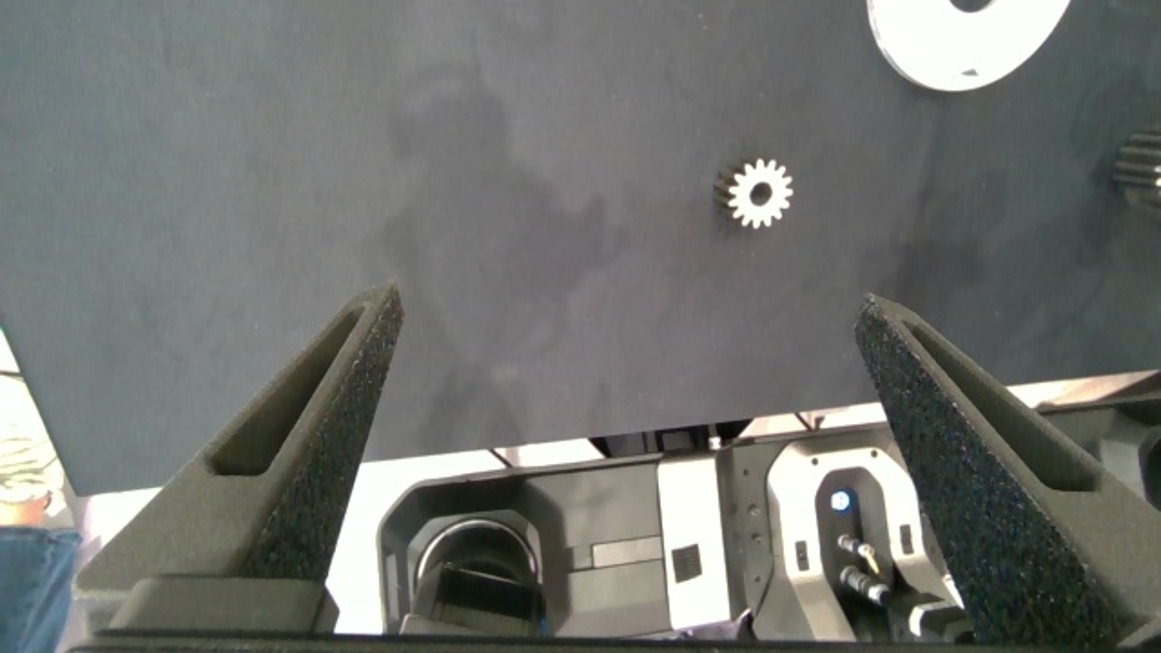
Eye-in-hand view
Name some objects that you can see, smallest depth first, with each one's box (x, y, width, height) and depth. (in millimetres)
white disc: [867, 0, 201, 93]; 362 mm
small metal gear: [715, 160, 78, 69]; 370 mm

